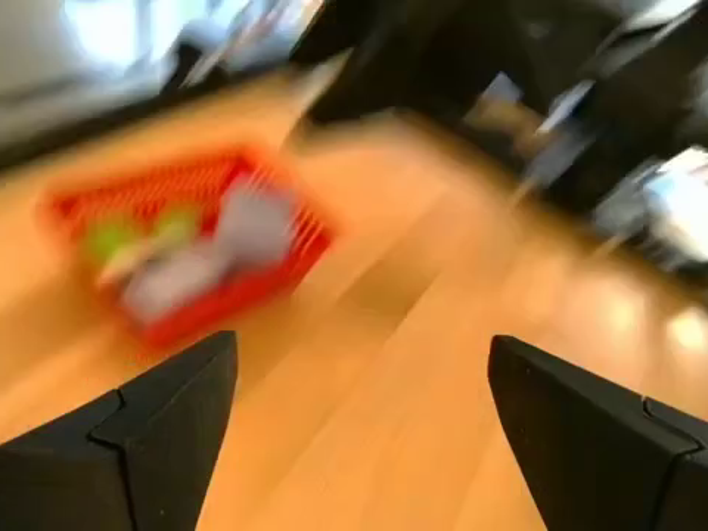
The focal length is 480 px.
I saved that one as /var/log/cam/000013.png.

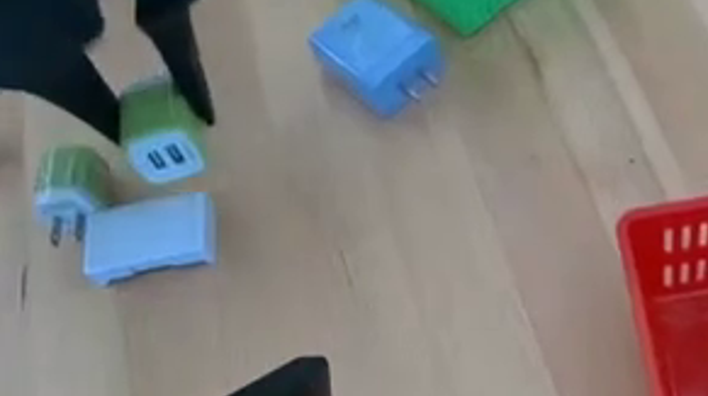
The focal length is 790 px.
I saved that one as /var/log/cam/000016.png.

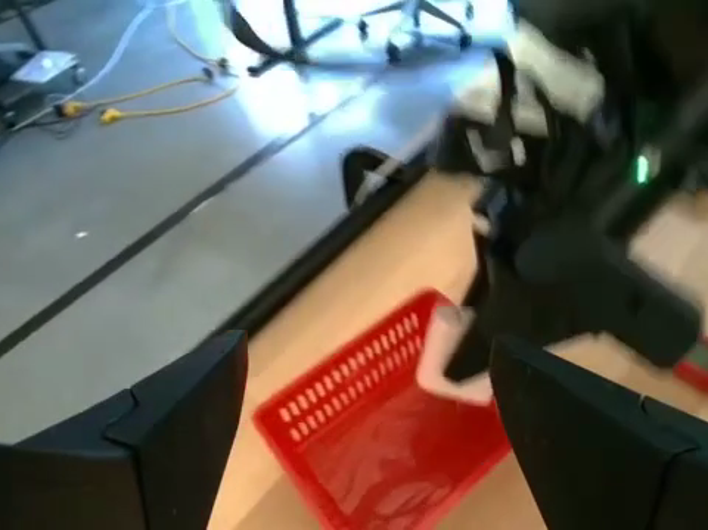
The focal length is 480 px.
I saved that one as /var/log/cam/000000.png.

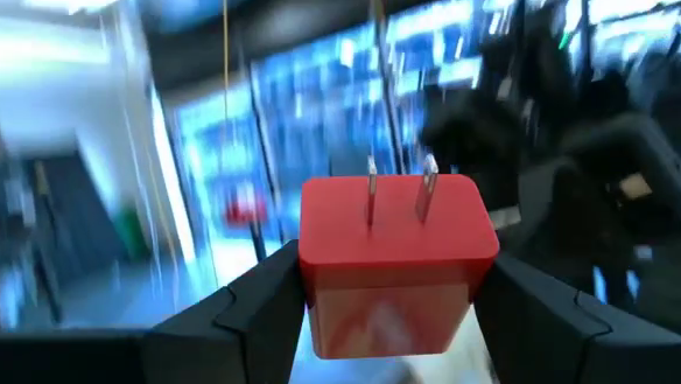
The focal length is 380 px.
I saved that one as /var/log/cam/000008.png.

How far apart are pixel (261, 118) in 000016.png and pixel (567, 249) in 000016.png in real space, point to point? It's about 18.8 centimetres.
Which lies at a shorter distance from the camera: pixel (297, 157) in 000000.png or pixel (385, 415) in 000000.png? It looks like pixel (385, 415) in 000000.png is nearer.
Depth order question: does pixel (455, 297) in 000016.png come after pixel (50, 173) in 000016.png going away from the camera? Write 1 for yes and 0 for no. 0
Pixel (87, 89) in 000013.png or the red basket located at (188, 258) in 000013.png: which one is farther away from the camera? Pixel (87, 89) in 000013.png is more distant.
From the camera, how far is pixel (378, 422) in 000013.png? Its depth is about 30.2 centimetres.
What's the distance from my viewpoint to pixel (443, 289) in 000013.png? Somewhere near 40.9 centimetres.
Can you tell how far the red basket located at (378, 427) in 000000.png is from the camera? The depth is 33.0 centimetres.
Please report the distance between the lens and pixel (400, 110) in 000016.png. Close to 42.8 centimetres.
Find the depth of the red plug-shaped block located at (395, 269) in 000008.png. Depth: 8.6 centimetres.
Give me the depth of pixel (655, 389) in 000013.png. It's roughly 41.4 centimetres from the lens.
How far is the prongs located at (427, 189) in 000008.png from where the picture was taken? I'd estimate 8.8 centimetres.
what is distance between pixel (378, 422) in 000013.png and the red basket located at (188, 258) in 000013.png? I'd say 15.6 centimetres.
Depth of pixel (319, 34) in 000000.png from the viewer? The depth is 293.3 centimetres.
